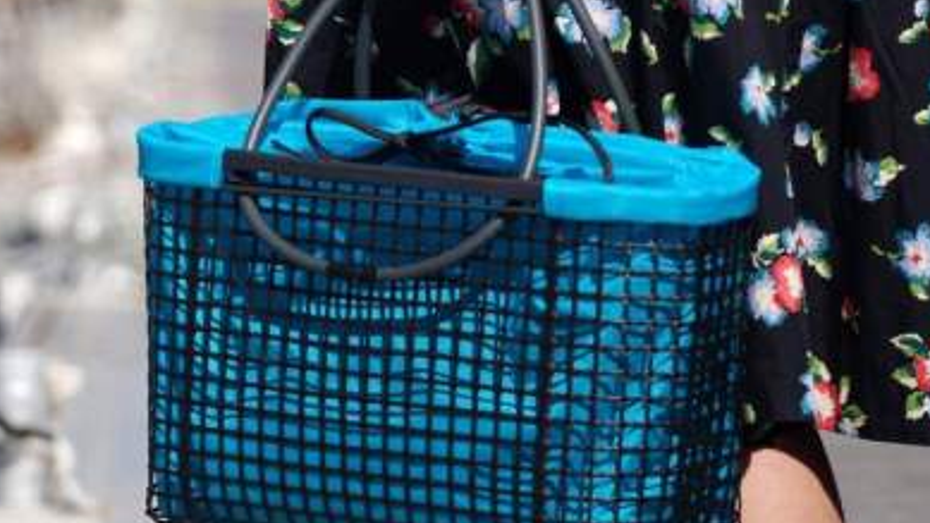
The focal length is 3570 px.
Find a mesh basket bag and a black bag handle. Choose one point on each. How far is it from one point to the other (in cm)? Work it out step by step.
Mesh basket bag: at (445, 328), depth ≈ 191.6 cm
Black bag handle: at (307, 41), depth ≈ 203.5 cm
Offset across the image ≈ 17.7 cm
Depth offset = 203.5 − 191.6 = 11.9 cm
Distance = √(offset across the image² + depth offset²) = √(17.7² + 11.9²) = 21.3 cm
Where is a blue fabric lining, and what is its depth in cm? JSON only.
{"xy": [488, 151], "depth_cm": 202.7}
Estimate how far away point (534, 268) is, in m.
1.896
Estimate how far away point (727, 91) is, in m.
2.002
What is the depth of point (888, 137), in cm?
207.2
